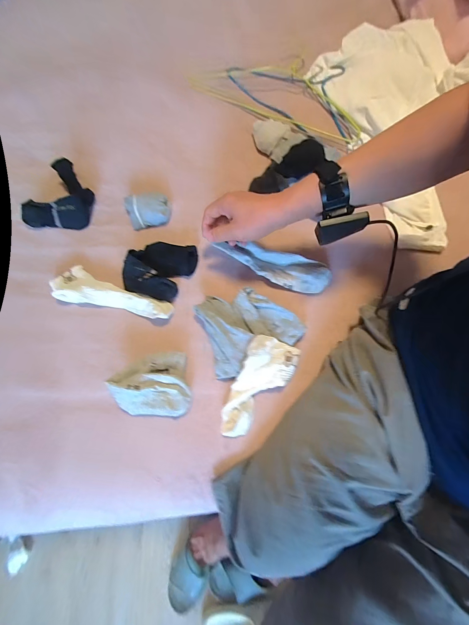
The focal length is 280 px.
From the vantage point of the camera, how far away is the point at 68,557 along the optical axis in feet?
2.766

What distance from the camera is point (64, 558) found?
0.841 m

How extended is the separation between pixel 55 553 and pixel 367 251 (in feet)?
3.937

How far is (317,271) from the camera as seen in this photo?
19.74 inches

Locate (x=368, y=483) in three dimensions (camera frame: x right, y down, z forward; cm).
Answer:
(17.6, 22.5, 37.0)

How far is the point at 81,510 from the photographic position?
17.29 inches

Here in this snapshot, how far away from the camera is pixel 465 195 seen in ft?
1.887

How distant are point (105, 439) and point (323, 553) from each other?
0.352 metres

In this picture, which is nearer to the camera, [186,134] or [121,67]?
[186,134]

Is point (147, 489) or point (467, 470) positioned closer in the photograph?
point (467, 470)

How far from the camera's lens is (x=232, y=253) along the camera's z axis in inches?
20.43

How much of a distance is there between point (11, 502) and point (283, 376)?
46.5 centimetres

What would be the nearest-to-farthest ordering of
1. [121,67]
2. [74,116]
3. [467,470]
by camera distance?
[467,470]
[74,116]
[121,67]

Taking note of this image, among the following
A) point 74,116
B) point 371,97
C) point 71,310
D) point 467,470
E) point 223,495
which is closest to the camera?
point 467,470

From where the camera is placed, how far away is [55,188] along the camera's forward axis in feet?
2.017

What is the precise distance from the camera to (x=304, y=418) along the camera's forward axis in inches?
16.78

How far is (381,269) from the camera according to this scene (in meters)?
0.568

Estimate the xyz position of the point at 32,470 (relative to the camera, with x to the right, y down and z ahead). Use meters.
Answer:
(-0.313, 0.245, 0.434)

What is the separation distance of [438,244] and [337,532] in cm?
51.7

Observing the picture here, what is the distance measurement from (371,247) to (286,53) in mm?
617

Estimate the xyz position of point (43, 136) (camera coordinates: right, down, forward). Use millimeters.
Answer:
(-456, -420, 671)

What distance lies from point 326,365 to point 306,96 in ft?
2.159
